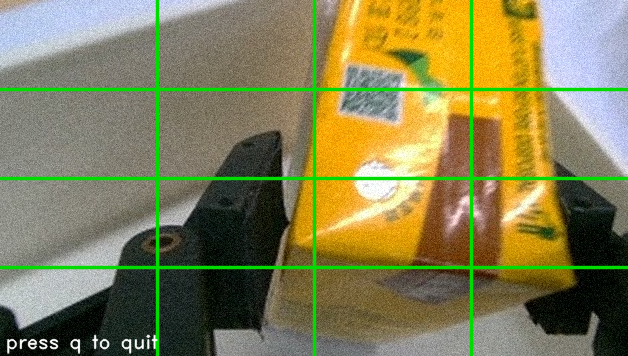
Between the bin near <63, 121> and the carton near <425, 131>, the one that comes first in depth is the carton.
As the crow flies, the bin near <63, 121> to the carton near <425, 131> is 96 millimeters.
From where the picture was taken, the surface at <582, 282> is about 74 millimeters away.
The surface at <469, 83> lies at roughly 72 millimeters from the camera.
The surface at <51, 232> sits 152 millimeters from the camera.
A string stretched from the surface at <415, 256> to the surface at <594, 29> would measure 251 millimeters.
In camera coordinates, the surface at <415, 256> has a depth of 64 millimeters.
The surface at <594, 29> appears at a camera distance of 241 millimeters.
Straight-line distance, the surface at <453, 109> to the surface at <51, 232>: 141 millimeters.
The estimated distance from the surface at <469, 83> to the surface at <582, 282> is 40 millimeters.
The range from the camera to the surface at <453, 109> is 70 millimeters.
